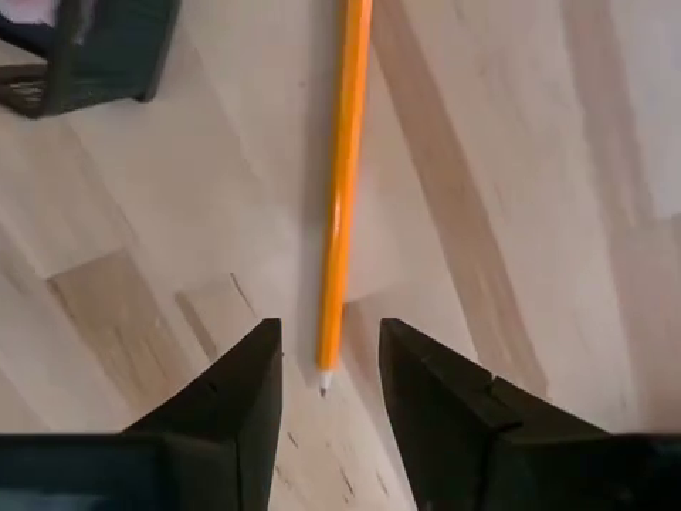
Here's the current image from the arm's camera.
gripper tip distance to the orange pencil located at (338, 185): 5 centimetres
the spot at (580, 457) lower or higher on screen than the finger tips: lower
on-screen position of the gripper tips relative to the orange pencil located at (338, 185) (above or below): below
